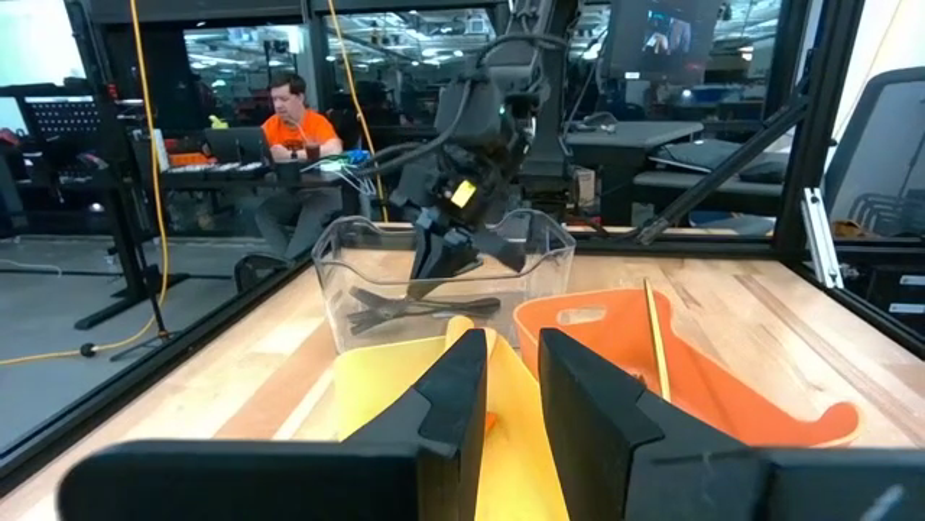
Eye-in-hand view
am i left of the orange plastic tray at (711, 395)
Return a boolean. True
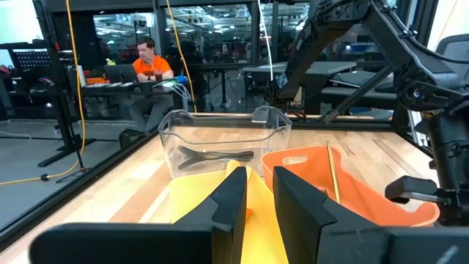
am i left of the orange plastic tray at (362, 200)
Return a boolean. True
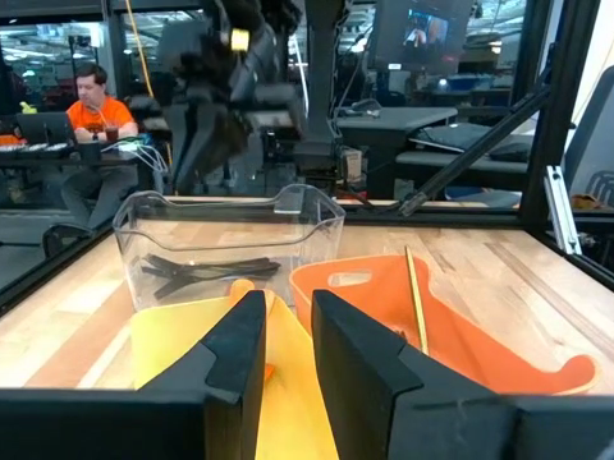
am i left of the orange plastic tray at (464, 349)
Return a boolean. True
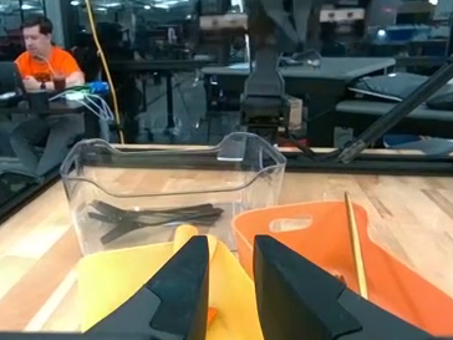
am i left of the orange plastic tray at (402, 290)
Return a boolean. True
